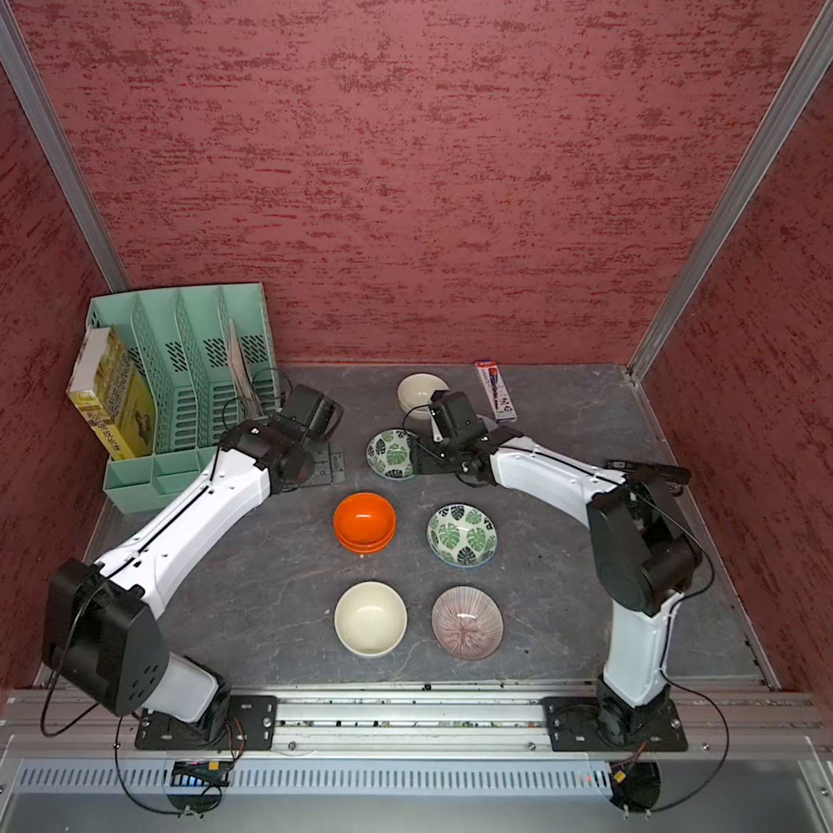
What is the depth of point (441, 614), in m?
0.833
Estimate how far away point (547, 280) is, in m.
1.085
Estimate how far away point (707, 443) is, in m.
1.020
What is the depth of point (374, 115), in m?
0.822
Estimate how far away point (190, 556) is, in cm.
48.2
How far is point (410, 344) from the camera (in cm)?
123.0
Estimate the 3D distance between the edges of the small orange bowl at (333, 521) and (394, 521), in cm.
11.2
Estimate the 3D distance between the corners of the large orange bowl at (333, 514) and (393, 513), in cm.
11.0
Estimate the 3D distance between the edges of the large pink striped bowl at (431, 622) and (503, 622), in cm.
11.6
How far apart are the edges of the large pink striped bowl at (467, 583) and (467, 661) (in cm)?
11.8
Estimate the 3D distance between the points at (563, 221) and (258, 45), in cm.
60.8
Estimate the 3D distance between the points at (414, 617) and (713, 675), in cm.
49.0
